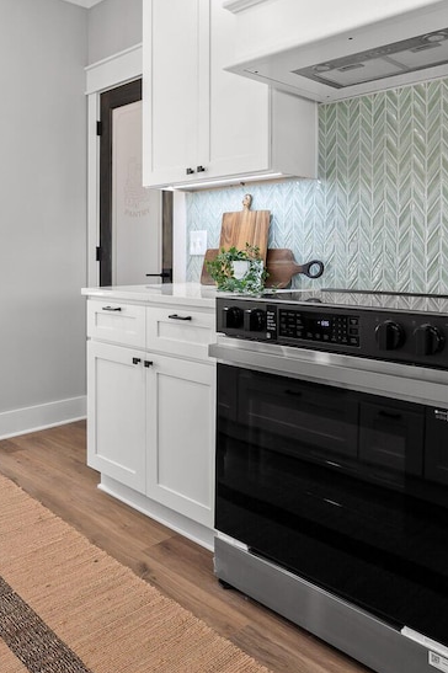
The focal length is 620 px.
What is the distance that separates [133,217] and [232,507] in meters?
2.08

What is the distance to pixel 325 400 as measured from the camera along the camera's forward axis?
1.80 metres

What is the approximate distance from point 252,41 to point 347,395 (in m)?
1.19

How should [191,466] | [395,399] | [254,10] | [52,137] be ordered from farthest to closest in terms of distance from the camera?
[52,137]
[191,466]
[254,10]
[395,399]

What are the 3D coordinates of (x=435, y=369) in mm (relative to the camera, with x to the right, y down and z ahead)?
(511, 72, 1574)

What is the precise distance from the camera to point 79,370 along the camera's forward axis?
13.3 feet

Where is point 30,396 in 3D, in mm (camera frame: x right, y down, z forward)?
(-1194, 359, 3799)

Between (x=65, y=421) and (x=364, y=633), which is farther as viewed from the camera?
(x=65, y=421)

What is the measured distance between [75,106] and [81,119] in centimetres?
9

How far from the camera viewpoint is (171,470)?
248 cm

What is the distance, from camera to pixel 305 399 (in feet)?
6.07

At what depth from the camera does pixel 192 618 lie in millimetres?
2014

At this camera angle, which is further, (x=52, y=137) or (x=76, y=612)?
(x=52, y=137)

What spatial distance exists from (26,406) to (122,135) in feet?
5.78

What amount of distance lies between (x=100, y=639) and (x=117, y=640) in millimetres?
51

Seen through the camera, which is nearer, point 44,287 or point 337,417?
point 337,417

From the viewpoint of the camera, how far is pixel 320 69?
2.08m

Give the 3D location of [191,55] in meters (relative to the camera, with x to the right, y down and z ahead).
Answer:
(-0.14, -1.22, 2.55)

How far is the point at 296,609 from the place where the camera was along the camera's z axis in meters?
1.96

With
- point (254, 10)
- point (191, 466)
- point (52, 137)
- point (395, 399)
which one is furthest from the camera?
point (52, 137)

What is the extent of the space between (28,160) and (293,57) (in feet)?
7.19

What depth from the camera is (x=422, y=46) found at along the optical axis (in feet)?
6.08

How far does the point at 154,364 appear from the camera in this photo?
2.50 m
